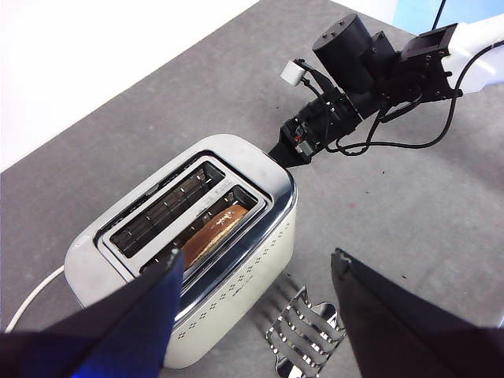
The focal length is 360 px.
How far should I advance the hand so its fingertips are level with the toaster seen at <236, 205>, in centimeters? No need to be exact.
26
side-to-side offset of the rack seen at <304, 335> from fingertips
In centimeters, please. No need to be exact. Use signs: + is right.
6
Ignoring left-right and up-down, how far ahead of the fingers along the tool axis is the rack seen at <304, 335>, in centimeters? No need to be exact.
27
What's the end-effector-frame vertical offset between the gripper's line and the rack seen at <304, 335>, in centimeters? No need to be exact. Count up as positive.
-28
